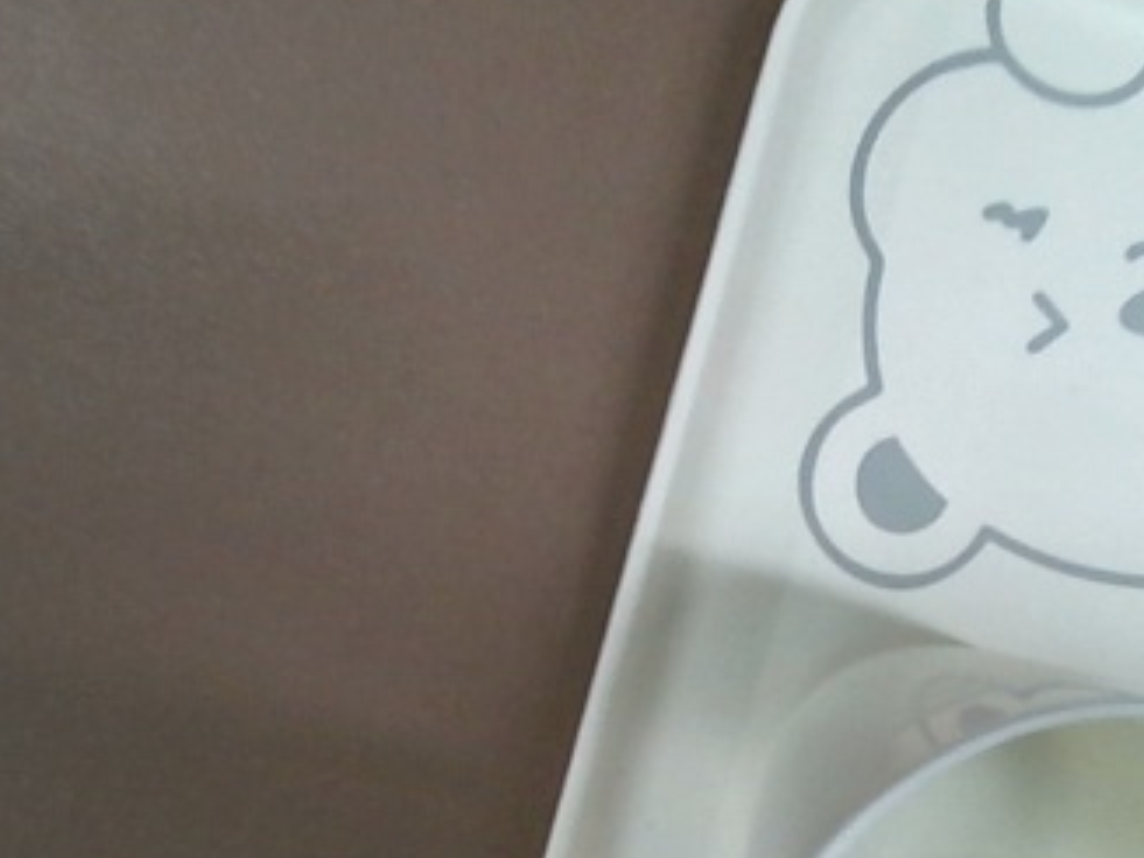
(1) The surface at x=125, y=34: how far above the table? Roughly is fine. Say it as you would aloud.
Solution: zero centimetres
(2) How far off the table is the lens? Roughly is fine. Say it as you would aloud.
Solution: twenty-one centimetres
